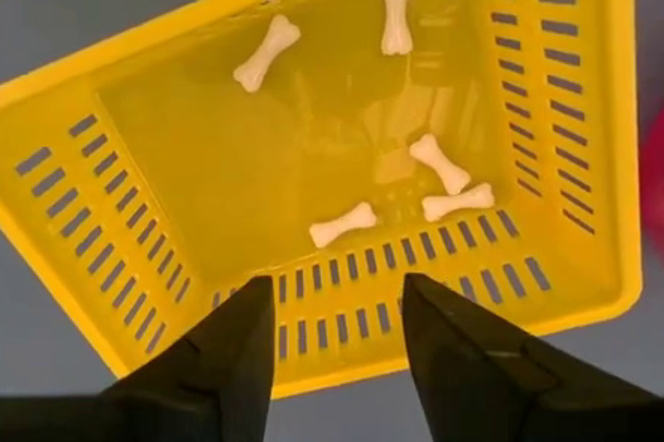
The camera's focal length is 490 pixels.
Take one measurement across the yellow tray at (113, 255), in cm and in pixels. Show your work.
True span ≈ 15.3 cm
Edges: (14, 245), (636, 93)
Span in pixels = √((636 − 14)² + (245 − 93)²) = 640 px
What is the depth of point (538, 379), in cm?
6.3
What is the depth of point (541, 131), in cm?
13.9
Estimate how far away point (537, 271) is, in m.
0.15
